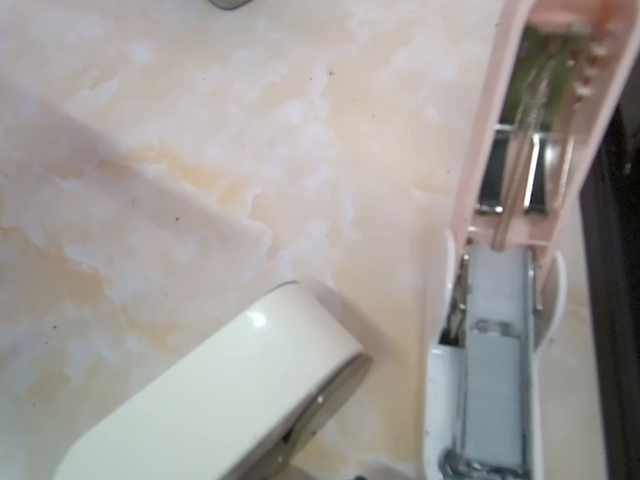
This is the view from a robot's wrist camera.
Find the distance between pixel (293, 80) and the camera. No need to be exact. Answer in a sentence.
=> Pixel (293, 80) appears at a camera distance of 0.17 meters.
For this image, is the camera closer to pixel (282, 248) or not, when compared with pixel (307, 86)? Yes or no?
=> Yes.
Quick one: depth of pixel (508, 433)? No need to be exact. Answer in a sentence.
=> The distance between the lens and pixel (508, 433) is 0.09 meters.
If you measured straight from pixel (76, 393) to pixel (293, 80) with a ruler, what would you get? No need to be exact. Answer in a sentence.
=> The estimated distance from pixel (293, 80) to pixel (76, 393) is 0.13 meters.
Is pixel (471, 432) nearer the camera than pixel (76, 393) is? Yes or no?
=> Yes.
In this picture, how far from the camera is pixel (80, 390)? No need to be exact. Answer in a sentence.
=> The photo places pixel (80, 390) at a depth of 0.11 meters.
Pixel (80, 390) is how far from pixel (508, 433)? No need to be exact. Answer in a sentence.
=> The estimated distance from pixel (80, 390) to pixel (508, 433) is 0.11 meters.
